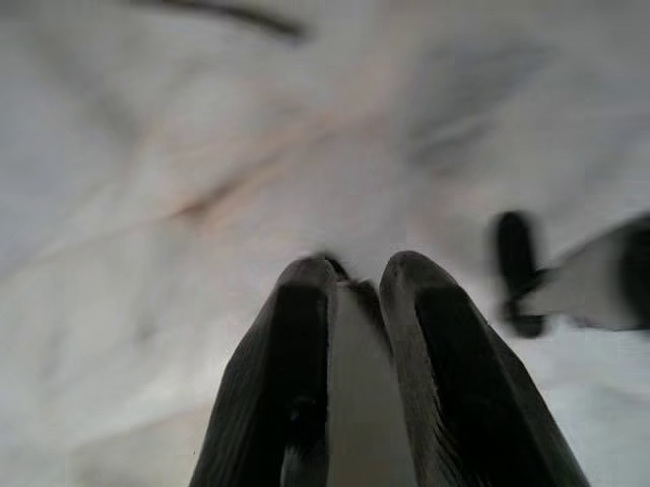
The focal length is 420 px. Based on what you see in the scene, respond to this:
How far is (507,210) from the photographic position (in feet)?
2.100

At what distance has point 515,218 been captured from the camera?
0.553 metres

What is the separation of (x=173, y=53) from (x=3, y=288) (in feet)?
1.709

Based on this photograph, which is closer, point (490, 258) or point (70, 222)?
point (490, 258)

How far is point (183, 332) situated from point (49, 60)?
0.548 m

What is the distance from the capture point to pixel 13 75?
0.742 meters

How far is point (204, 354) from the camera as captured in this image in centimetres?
67.5

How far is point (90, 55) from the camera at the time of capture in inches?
28.70

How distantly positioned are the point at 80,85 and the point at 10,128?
0.154m

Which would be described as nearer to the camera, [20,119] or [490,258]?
[490,258]

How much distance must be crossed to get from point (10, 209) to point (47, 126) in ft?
0.546

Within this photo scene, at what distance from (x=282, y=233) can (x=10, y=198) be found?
0.524m

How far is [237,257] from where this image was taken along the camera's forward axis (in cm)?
65.3

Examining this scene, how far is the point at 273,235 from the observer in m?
0.645

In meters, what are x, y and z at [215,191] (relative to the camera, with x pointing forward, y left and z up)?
(0.658, 0.179, 0.082)

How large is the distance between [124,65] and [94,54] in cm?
6.0

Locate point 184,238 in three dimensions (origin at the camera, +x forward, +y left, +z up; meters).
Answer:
(0.664, 0.232, 0.006)

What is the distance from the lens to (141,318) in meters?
0.683

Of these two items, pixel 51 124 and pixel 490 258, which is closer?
pixel 490 258

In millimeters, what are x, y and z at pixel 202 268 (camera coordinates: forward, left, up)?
(661, 201, -41)

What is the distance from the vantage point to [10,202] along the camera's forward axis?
74.7cm
